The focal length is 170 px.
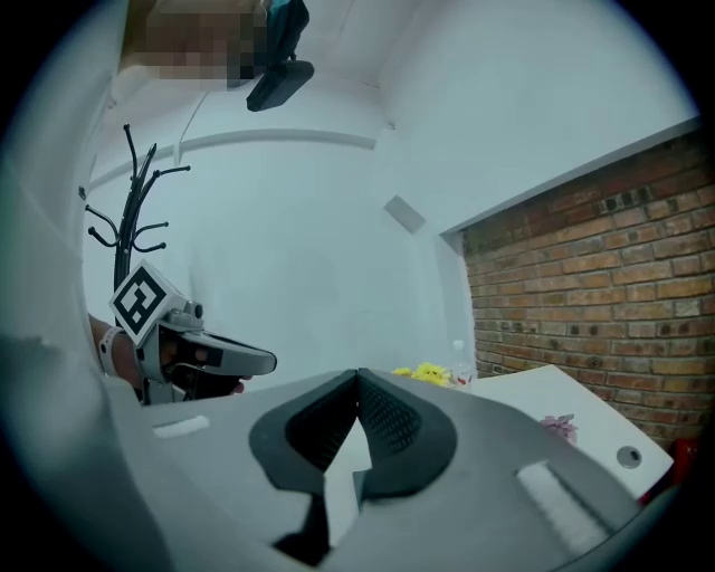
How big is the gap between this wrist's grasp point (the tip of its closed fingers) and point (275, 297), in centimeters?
69.2

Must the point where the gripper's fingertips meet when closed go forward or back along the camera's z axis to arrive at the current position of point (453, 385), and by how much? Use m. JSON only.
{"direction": "forward", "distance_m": 0.292}

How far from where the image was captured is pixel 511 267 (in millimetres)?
612

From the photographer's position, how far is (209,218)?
2.085 ft

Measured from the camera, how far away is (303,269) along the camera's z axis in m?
0.755

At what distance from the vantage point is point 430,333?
0.865 metres

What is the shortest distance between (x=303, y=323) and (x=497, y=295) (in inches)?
36.61

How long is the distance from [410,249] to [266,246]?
76.3 centimetres

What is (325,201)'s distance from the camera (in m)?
0.831

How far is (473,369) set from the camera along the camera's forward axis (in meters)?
0.790

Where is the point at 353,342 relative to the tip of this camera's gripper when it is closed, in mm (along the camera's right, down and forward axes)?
(-13, 228, 669)

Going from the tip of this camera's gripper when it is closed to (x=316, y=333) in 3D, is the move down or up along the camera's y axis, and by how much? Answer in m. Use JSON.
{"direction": "down", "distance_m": 0.174}

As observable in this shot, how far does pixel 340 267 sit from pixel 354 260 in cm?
8.3

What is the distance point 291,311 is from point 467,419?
0.750m

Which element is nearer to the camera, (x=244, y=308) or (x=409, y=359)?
(x=244, y=308)

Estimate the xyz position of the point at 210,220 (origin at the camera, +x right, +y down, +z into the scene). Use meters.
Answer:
(-0.710, -0.302, 0.637)

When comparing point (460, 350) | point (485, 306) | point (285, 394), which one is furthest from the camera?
point (485, 306)

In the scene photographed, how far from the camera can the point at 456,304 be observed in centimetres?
81.7

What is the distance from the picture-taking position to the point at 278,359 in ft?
2.182

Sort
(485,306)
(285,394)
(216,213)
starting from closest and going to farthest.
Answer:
(285,394) < (216,213) < (485,306)

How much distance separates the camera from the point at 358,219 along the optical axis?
87.4 cm

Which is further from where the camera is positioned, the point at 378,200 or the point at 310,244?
the point at 378,200

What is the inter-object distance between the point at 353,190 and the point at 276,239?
0.504 m

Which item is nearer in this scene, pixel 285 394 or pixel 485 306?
pixel 285 394

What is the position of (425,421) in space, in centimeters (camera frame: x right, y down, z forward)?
(2.4, 5.0, 4.9)

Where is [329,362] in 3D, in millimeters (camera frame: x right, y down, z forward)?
(-132, 364, 728)

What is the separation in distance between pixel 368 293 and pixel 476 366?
2.478 ft
